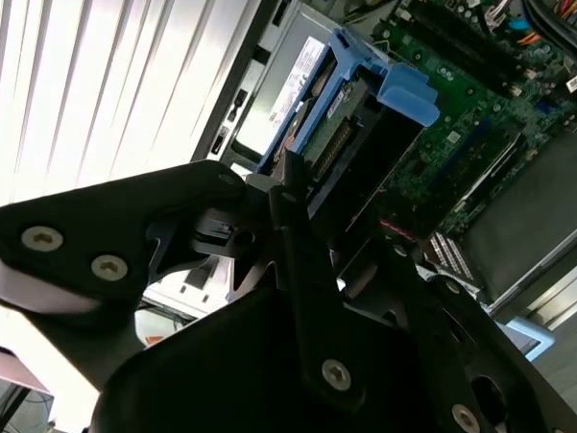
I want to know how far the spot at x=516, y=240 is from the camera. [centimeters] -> 41.9 cm
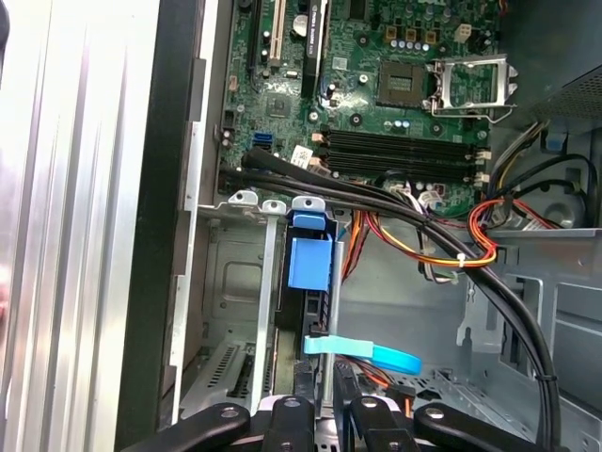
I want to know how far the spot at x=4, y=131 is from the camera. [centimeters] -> 34.5 cm
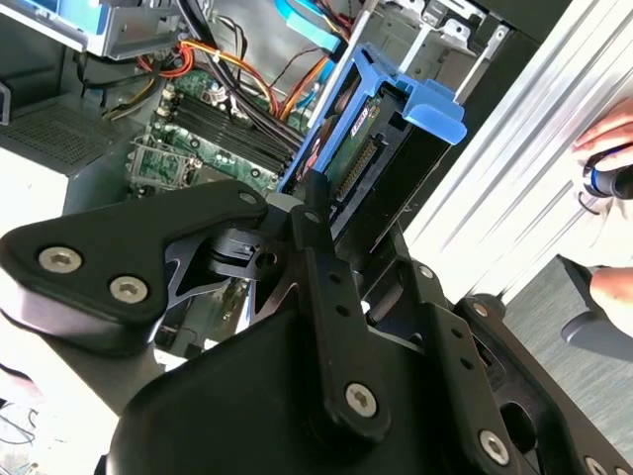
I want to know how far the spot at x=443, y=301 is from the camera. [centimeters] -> 11.3 cm
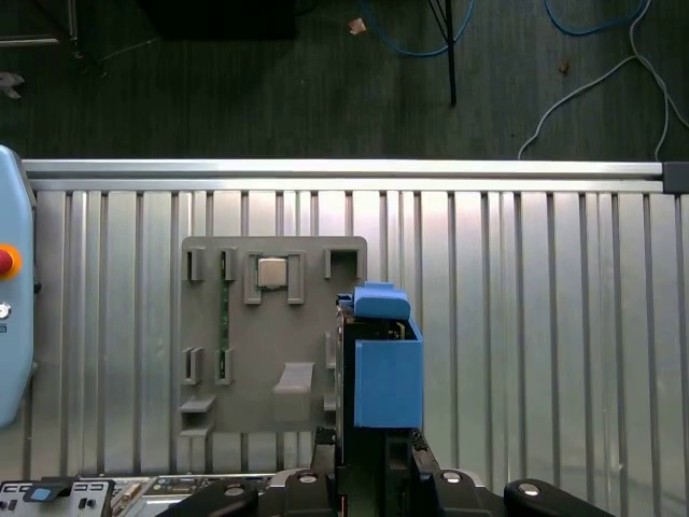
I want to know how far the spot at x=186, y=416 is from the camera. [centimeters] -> 43.7 cm
